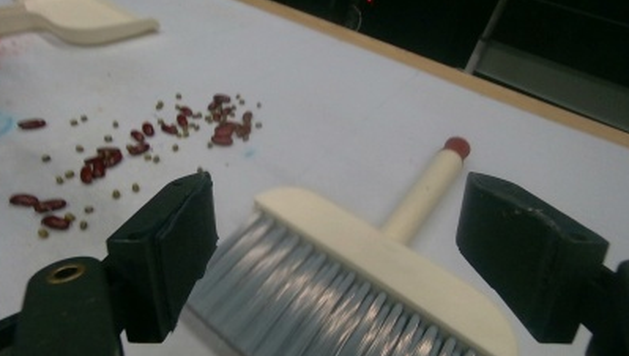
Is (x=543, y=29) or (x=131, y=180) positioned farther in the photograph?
(x=543, y=29)

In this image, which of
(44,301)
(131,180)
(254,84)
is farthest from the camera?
(254,84)

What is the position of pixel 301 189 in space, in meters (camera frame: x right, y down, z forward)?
(-0.009, 0.008, 0.232)

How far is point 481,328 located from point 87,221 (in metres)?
0.237

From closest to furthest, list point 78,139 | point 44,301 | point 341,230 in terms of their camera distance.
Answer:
1. point 44,301
2. point 341,230
3. point 78,139

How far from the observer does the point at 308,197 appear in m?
0.229

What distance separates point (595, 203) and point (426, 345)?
230mm

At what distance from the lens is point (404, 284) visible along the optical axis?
0.193 meters

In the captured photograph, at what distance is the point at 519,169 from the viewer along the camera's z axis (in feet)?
1.046

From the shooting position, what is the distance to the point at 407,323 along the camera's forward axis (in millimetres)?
186

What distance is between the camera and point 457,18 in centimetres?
158.2

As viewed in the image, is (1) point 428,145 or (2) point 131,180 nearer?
(2) point 131,180

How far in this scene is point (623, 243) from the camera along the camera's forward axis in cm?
26.7

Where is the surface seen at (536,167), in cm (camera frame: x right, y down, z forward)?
(21.0, -1.0, 32.5)

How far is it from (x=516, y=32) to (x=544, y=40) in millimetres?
111

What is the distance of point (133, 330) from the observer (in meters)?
0.066

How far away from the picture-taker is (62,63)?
1.108ft

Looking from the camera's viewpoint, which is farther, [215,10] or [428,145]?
[215,10]

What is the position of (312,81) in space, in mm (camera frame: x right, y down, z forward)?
(-2, -108, 384)

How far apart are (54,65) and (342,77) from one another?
0.977 feet

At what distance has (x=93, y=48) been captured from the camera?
0.371m

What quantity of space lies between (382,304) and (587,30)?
1626mm

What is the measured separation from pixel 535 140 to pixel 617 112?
1.446 metres
